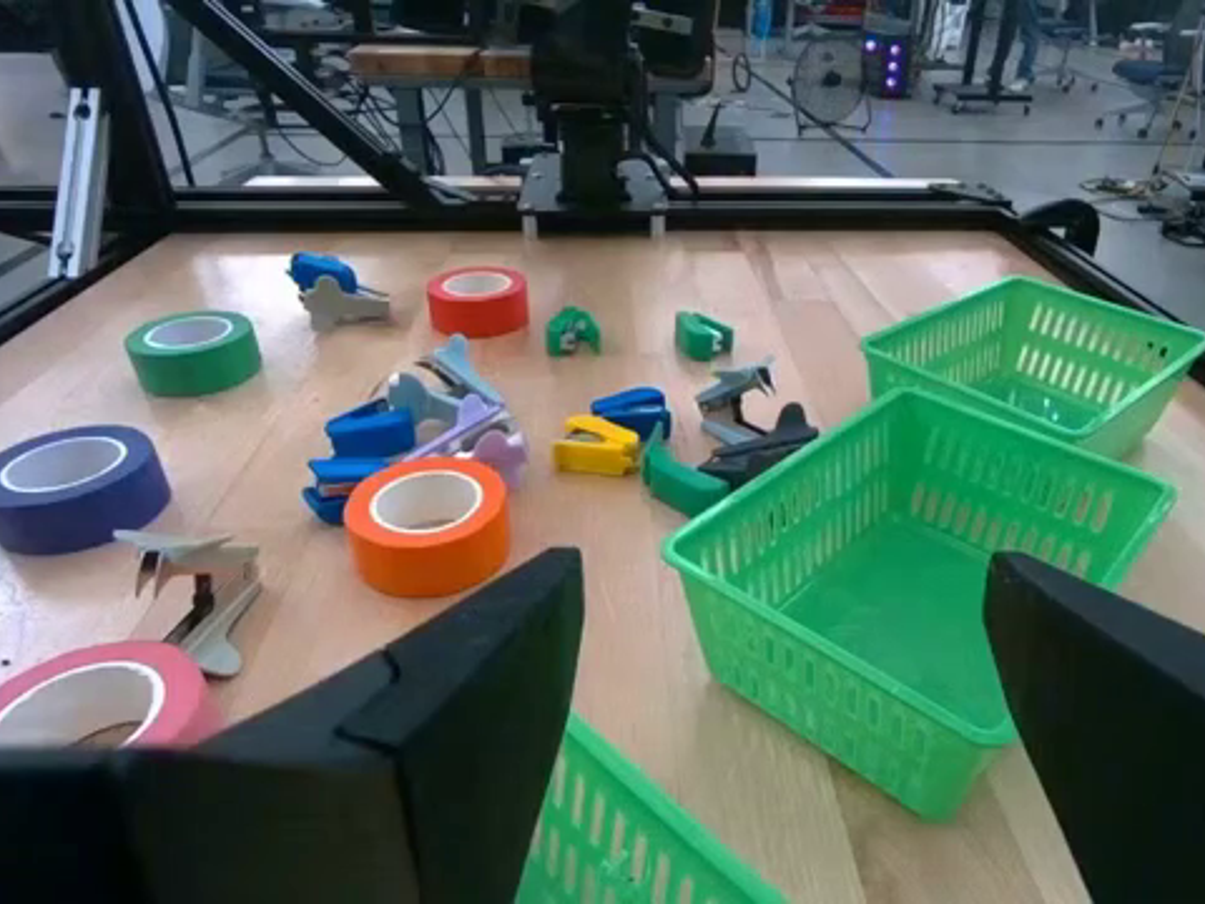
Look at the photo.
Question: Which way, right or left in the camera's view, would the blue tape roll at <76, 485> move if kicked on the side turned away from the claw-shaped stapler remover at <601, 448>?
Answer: Right.

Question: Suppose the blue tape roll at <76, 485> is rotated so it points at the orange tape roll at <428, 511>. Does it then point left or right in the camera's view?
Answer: Right.

